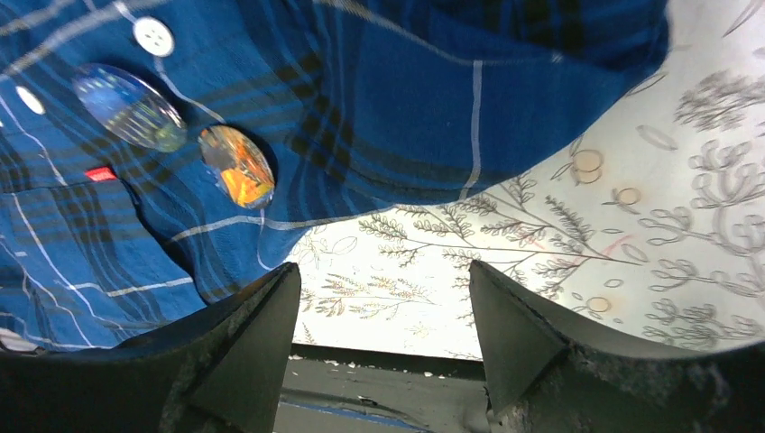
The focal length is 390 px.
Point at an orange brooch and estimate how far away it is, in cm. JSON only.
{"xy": [236, 165], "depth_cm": 17.1}
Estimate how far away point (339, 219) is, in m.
0.176
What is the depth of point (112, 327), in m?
0.288
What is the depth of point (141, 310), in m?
0.252
